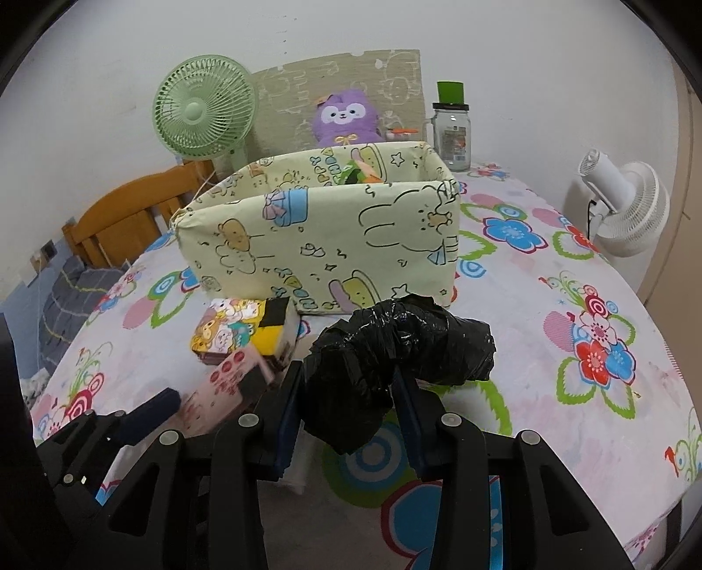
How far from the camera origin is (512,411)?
12.4 centimetres

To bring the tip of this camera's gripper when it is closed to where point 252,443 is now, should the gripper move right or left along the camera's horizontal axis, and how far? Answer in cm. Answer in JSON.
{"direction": "left", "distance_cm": 2.9}

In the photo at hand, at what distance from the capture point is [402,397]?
0.299 feet

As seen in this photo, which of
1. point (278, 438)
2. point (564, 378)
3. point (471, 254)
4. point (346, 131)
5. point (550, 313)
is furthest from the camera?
point (346, 131)

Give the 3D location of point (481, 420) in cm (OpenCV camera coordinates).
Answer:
(7.3, 6.6, 12.5)

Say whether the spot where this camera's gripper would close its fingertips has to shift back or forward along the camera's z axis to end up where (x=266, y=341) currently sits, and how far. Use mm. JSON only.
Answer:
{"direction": "forward", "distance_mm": 31}

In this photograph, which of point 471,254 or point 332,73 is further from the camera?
point 332,73

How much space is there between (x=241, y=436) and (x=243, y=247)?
0.416 ft

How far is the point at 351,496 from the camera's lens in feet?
0.350

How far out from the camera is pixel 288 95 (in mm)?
487

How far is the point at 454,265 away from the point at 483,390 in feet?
0.253

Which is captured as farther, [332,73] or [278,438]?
[332,73]

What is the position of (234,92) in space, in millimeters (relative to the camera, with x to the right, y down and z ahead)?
(-193, -351, 324)

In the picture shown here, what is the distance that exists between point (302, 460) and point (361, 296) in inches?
4.31

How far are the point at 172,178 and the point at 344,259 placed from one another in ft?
2.378

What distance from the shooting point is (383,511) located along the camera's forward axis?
98 mm

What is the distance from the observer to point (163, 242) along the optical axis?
1.321ft

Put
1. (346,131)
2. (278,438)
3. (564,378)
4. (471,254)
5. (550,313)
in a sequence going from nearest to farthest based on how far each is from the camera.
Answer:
1. (278,438)
2. (564,378)
3. (550,313)
4. (471,254)
5. (346,131)

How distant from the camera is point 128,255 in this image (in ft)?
2.525

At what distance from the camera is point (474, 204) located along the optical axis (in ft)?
1.076

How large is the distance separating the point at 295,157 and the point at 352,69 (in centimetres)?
41.3

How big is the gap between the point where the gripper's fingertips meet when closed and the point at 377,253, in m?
0.071

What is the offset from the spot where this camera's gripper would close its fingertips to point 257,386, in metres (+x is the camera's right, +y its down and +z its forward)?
(-0.052, 0.012, 0.010)

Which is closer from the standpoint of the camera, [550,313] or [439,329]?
[439,329]

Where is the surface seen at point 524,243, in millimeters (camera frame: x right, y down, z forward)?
(192, -62, 246)

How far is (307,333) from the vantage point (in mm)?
192

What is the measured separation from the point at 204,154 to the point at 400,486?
554 mm
